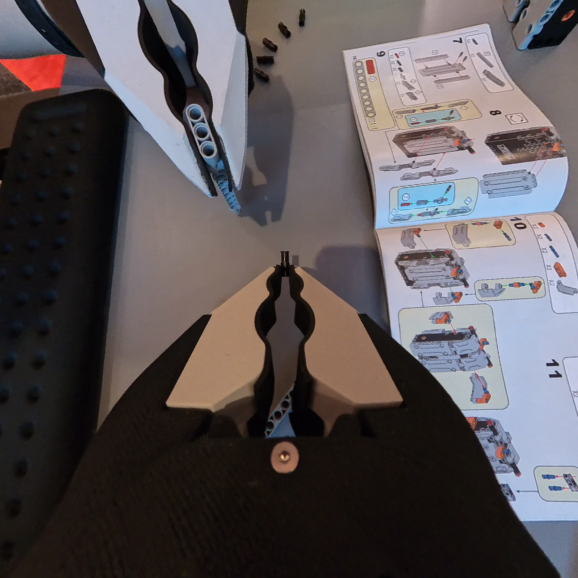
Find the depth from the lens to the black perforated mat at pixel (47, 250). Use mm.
186

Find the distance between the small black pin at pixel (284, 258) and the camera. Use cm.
15.1

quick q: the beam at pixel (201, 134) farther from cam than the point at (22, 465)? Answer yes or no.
no

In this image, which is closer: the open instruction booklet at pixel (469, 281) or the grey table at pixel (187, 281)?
open instruction booklet

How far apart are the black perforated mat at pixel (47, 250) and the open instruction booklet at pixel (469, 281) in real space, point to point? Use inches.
12.1

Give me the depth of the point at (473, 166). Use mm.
166

